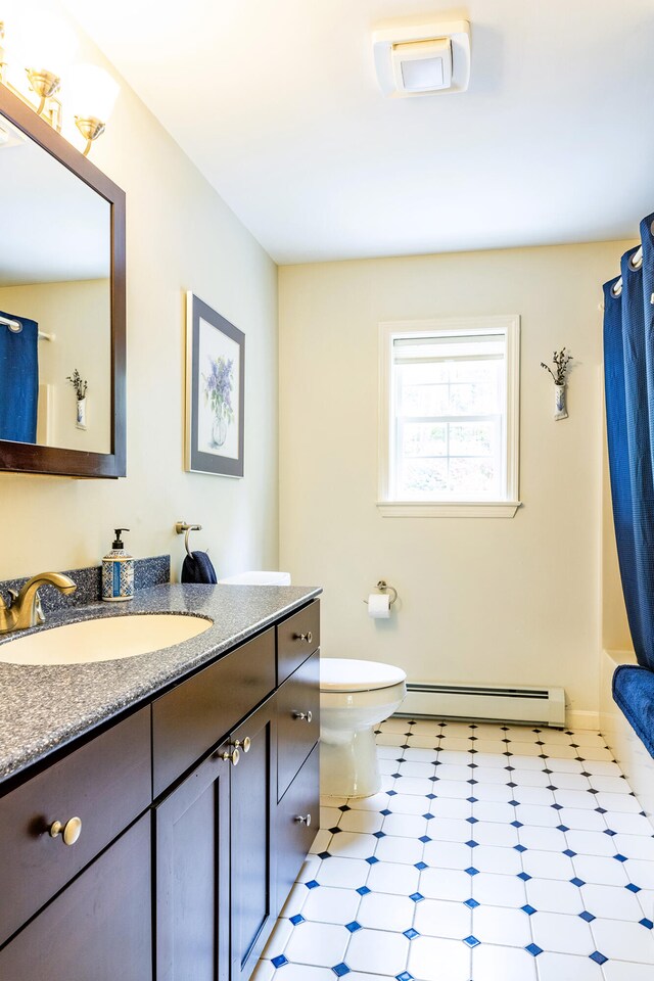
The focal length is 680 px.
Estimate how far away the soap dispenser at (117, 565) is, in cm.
177.7
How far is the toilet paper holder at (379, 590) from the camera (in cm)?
344.3
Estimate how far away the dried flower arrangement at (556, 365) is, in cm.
324.4
